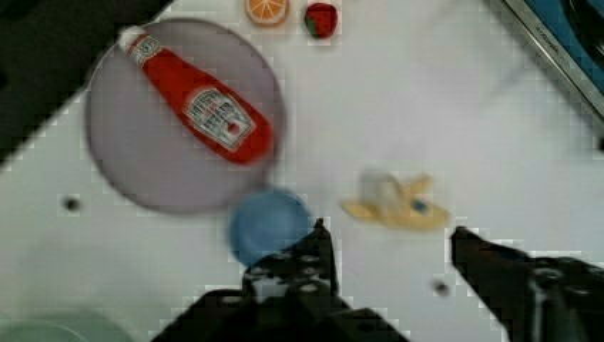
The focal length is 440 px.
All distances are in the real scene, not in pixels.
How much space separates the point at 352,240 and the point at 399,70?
0.232 metres

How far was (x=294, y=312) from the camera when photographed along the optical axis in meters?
0.101

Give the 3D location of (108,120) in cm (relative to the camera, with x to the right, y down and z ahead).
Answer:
(-25.7, -5.9, 56.9)

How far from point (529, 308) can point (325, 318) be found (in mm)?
69

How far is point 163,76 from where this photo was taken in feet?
1.776

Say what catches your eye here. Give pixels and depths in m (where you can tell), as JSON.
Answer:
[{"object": "grey plate", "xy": [128, 156], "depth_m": 0.571}, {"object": "strawberry", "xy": [321, 19], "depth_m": 0.582}, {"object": "blue bowl", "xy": [267, 225]}, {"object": "orange slice", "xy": [265, 9]}, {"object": "red ketchup bottle", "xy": [202, 113]}, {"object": "banana", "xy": [395, 204], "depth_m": 0.583}]

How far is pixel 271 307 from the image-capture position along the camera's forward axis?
109 mm

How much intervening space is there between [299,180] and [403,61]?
20.8cm

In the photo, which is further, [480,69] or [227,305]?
[480,69]

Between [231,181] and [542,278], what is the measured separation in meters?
0.480

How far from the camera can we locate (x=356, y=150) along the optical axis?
1.908 ft

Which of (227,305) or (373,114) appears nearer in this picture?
(227,305)

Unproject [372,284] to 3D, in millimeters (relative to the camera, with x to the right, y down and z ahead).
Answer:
(85, 156, 581)

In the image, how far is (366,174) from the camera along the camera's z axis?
58.0cm

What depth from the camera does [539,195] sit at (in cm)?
58.7

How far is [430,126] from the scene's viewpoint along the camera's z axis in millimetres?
583

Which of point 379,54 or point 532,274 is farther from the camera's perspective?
point 379,54

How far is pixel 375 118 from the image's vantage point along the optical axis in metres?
0.581
